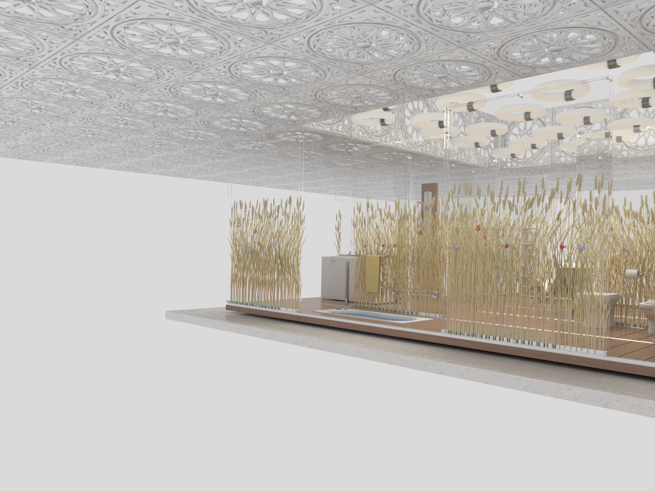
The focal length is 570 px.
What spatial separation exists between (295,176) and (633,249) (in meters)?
4.68

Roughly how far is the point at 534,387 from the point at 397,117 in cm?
642

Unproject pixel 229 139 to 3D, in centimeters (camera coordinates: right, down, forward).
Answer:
(-168, -182, 975)

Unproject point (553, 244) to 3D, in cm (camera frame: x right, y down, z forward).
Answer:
(223, -1, 560)

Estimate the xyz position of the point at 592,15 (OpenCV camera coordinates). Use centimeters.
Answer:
(204, -178, 437)

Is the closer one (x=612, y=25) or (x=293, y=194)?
(x=612, y=25)

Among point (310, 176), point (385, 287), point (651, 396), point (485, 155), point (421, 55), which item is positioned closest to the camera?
point (651, 396)

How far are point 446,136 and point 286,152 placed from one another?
9.22 ft

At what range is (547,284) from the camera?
18.5 feet

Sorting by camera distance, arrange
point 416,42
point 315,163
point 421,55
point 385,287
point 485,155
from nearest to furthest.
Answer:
point 416,42 → point 421,55 → point 485,155 → point 385,287 → point 315,163

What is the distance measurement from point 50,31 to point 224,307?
6.21 meters

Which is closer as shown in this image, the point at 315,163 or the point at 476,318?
the point at 476,318

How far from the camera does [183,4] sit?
14.2 ft

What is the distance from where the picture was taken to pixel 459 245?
6.36 meters

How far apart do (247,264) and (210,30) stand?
4846 mm

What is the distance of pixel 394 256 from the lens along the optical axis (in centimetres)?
861

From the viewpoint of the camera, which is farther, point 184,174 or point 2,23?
point 184,174

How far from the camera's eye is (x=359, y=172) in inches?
360

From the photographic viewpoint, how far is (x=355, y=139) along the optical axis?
31.3 feet

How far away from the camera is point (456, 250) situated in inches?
252

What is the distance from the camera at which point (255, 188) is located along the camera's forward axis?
9046mm

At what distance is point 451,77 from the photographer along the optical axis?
6.02m

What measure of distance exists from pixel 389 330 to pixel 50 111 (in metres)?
5.56
